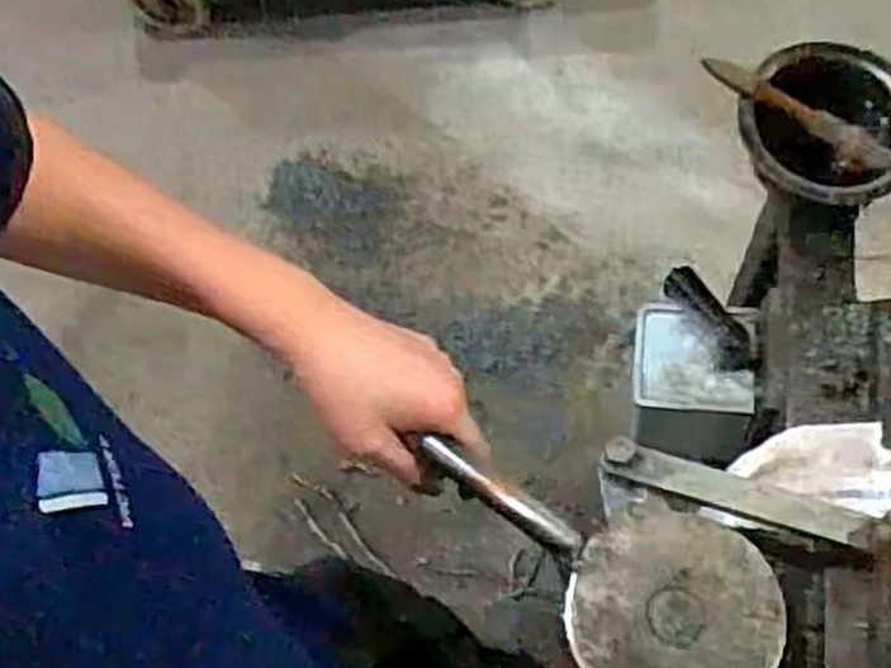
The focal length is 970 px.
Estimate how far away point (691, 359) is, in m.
0.737
